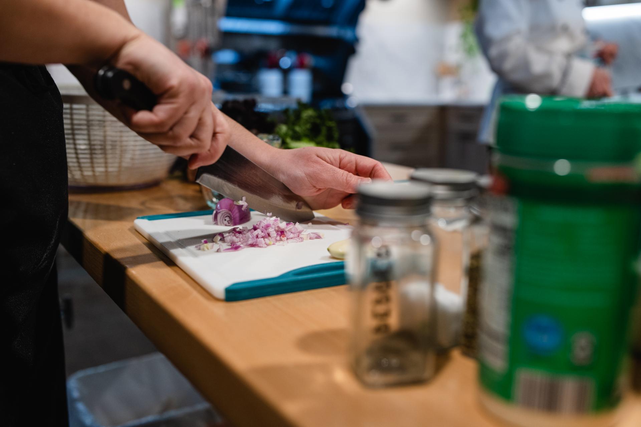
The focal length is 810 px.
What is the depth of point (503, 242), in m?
0.61
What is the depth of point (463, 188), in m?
0.68
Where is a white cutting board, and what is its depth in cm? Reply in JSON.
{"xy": [247, 261], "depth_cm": 89.5}
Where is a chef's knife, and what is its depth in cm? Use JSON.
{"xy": [225, 167], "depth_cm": 97.0}
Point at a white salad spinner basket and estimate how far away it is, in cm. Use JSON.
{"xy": [106, 149], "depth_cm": 123.1}
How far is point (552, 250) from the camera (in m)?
0.59
